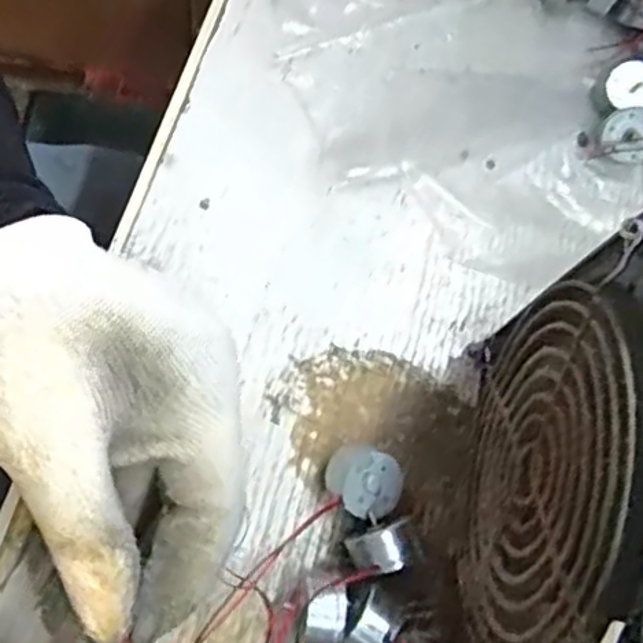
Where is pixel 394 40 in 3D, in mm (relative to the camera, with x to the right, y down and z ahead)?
(31, -126, 342)

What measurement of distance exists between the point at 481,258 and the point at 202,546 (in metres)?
0.172

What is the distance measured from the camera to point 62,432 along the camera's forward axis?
0.198 meters

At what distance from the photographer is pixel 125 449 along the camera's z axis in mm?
213

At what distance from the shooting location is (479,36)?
1.154 ft

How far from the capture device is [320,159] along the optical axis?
325mm

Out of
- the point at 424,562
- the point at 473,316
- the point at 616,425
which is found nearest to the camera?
the point at 616,425

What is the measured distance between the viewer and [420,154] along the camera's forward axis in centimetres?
33.0

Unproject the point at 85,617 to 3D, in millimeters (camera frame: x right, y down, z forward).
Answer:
(-65, 81, 206)

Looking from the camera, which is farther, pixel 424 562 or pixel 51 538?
pixel 424 562

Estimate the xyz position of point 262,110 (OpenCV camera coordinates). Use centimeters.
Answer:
(-2.7, -9.2, 32.7)

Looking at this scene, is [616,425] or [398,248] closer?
[616,425]

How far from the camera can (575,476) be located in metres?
0.210

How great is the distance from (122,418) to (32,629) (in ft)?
0.321

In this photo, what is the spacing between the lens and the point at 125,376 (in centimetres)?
20.4

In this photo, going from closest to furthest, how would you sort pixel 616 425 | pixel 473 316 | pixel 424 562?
pixel 616 425, pixel 424 562, pixel 473 316

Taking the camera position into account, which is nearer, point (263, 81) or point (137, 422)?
point (137, 422)

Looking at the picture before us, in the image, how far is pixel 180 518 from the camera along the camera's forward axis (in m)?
0.213

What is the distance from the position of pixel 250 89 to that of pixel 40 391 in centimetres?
18.4

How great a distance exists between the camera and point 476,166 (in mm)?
333

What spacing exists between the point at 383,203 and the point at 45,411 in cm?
17.8

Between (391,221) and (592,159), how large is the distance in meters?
0.089

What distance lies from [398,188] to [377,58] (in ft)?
0.205
